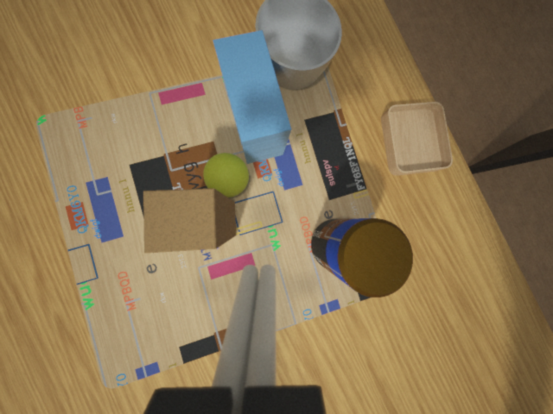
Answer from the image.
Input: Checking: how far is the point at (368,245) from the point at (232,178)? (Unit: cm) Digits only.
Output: 16.1
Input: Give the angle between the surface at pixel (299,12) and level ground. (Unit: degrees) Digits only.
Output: 79
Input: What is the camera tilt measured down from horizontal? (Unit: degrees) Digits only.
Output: 84
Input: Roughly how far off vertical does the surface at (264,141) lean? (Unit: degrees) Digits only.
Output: 0
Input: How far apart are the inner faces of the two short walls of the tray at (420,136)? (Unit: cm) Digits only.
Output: 9.7
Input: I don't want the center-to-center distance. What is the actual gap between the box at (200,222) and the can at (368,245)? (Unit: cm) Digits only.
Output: 10.6
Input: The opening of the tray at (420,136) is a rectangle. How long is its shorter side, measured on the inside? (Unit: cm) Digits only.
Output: 8.4
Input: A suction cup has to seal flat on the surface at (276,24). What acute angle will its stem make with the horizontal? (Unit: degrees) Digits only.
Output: 13
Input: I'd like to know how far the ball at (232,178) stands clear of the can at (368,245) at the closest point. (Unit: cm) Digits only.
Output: 11.3
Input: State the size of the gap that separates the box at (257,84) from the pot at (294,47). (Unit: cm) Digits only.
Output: 0.5
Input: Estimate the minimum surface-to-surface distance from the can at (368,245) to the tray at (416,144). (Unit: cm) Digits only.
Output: 10.2
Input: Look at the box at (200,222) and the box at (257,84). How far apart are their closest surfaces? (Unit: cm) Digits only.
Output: 5.8
